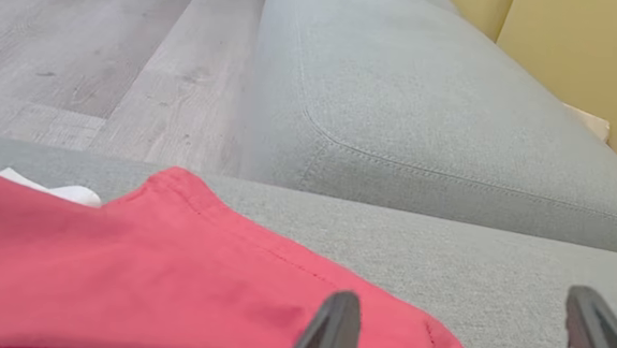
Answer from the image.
Question: Depth check: which is nearer the camera, the spot at pixel (263, 223) or the spot at pixel (64, 81)?
Answer: spot at pixel (263, 223)

Question: depth of the spot at pixel (121, 46)
Use cm.
Answer: 154.5

Question: Which of the spot at pixel (260, 200) or the spot at pixel (582, 47) is the shorter distance from the camera?
Answer: spot at pixel (260, 200)

Question: how far away is the spot at pixel (260, 200) from the spot at pixel (121, 46)
Use cm.
Answer: 133.0

Question: the spot at pixel (335, 310) further than 21 cm from cam
Answer: No

Question: Given 12 cm, is the spot at pixel (165, 304) nearer the camera than that?
Answer: No

